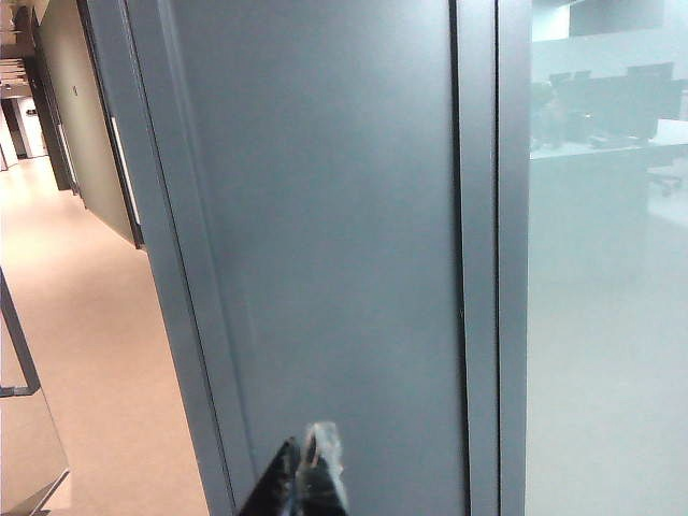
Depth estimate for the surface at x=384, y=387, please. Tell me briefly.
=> Seen from the camera, the surface at x=384, y=387 lies at a depth of 17.3 in.
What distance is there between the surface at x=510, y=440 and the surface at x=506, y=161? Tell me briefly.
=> As the crow flies, the surface at x=510, y=440 to the surface at x=506, y=161 is 9.7 in.
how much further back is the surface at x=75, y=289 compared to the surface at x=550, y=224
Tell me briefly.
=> In this image, the surface at x=75, y=289 is behind the surface at x=550, y=224 by roughly 123.7 in.
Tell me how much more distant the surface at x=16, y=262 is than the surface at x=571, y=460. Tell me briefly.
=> Relative to the surface at x=571, y=460, the surface at x=16, y=262 is further back by 150.7 in.
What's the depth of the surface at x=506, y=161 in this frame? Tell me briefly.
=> The surface at x=506, y=161 has a depth from the camera of 14.7 in.
